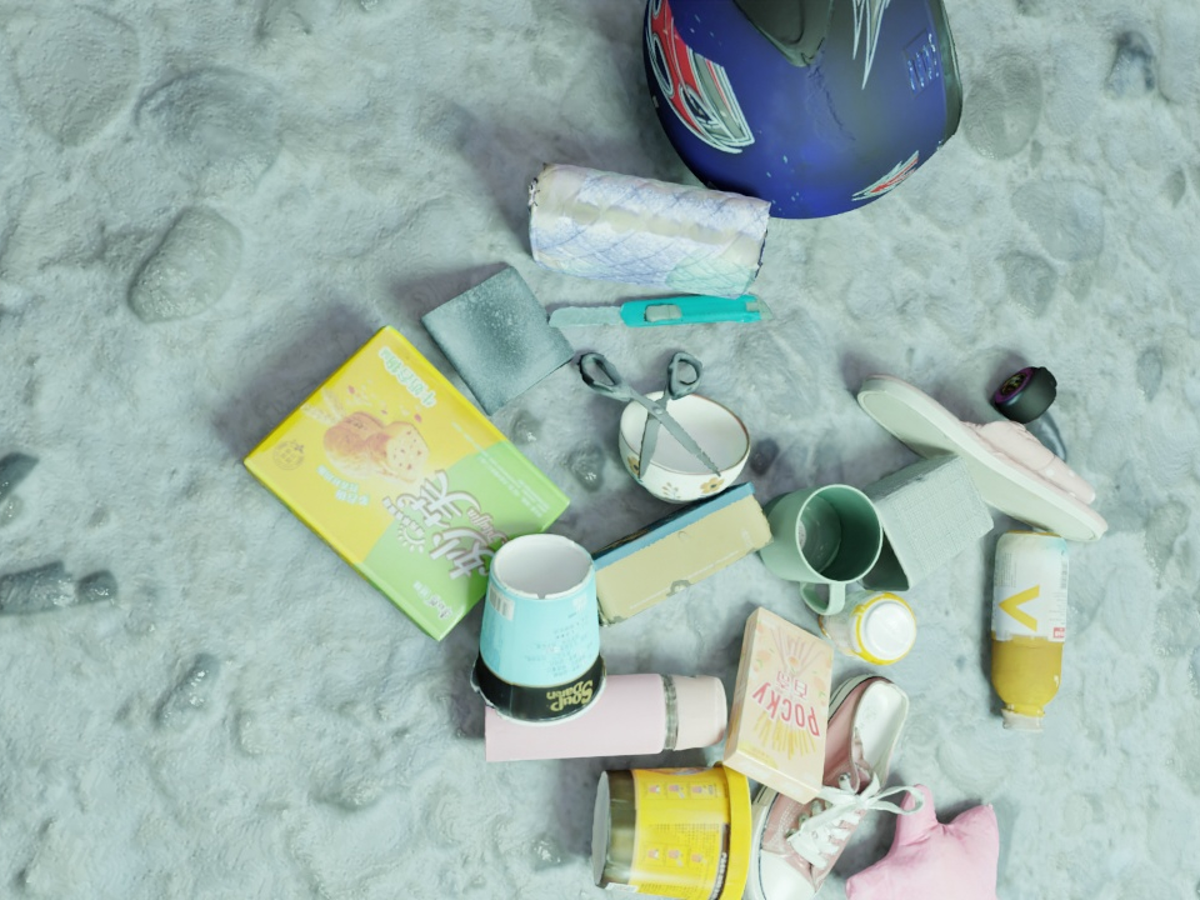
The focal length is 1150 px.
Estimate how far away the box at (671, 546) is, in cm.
98.3
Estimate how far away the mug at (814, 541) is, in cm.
101.3
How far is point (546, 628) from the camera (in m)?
0.843
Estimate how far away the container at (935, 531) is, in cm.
105.9
